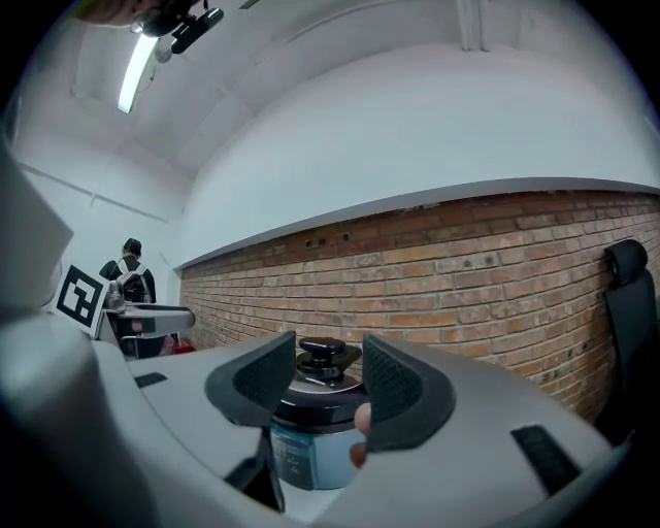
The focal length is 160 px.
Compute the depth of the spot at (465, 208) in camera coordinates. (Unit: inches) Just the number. 18.3
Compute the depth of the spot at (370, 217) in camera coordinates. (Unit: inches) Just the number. 25.3
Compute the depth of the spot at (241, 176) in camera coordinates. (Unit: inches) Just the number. 40.6
